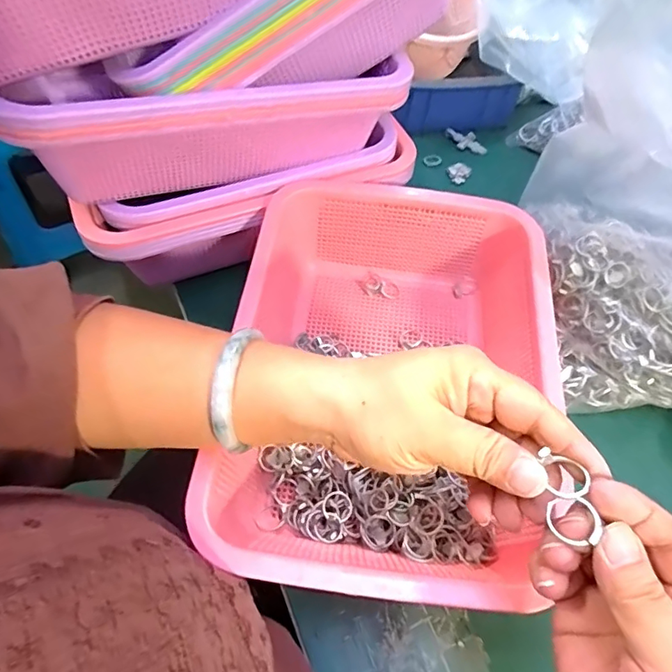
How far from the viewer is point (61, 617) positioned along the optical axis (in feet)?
0.577

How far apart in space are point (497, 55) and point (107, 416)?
557 millimetres

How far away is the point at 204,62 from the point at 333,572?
31.5 cm

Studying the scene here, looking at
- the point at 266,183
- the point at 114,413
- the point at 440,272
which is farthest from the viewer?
the point at 440,272

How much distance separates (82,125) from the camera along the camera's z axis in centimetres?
29.6

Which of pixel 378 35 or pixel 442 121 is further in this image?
pixel 442 121

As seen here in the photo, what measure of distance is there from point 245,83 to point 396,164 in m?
0.163

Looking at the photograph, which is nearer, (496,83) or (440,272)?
(440,272)

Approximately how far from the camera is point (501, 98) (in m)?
0.595

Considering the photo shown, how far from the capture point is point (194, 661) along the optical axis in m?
0.195

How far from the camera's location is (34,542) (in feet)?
0.636

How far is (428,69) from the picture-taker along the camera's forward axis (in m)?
0.630

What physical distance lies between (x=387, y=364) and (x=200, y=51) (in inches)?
9.21

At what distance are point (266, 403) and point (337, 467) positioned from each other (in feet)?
0.456

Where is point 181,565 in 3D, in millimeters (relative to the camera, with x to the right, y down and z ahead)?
(-72, 106, 226)

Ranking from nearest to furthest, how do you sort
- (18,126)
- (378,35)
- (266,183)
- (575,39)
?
(18,126) < (378,35) < (266,183) < (575,39)

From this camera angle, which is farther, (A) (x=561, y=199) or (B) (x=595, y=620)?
(A) (x=561, y=199)

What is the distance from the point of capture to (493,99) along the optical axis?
59.2cm

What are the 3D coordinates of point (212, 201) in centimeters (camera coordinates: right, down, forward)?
(-10.0, -10.8, 39.5)

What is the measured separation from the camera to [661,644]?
16.9 centimetres

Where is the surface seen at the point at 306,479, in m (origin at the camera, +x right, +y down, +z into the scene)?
(-0.021, 0.104, 0.352)

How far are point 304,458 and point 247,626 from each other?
141 millimetres

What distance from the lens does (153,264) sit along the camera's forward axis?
42.1cm
